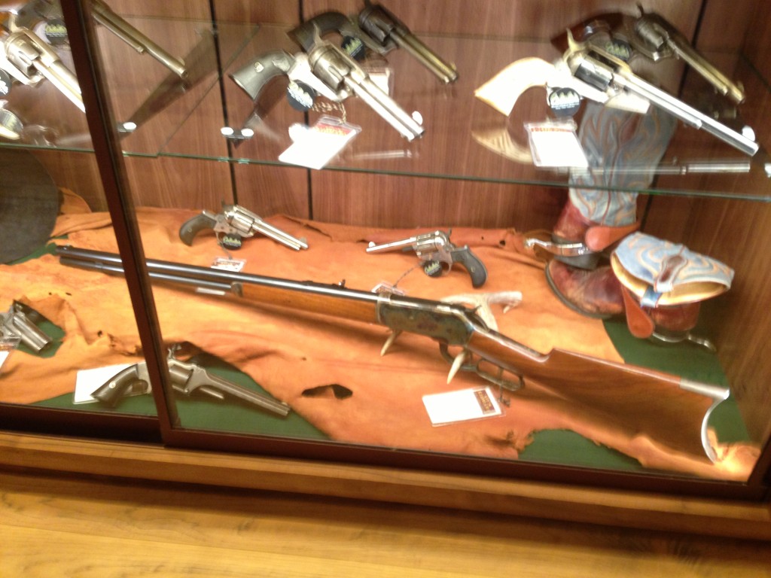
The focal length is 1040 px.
Q: Length of the lever-action rifle (longest side)?
A: 1.01 metres.
Q: How far does the pistol with curved grip near (182, 384) extend at its longest?
A: 0.29 metres.
Q: How much length does the small hang tag near (461, 406) have?
A: 0.11 metres.
Q: The small hang tag near (461, 406) is how far from the camera?
A: 1.56 metres.
Q: If I'm looking through this camera, how far away is the brown leather boot near (586, 289)?
A: 1.63 metres.
Q: Find the distance between the pistol with curved grip near (182, 384) and the camera.
A: 1.56 metres.
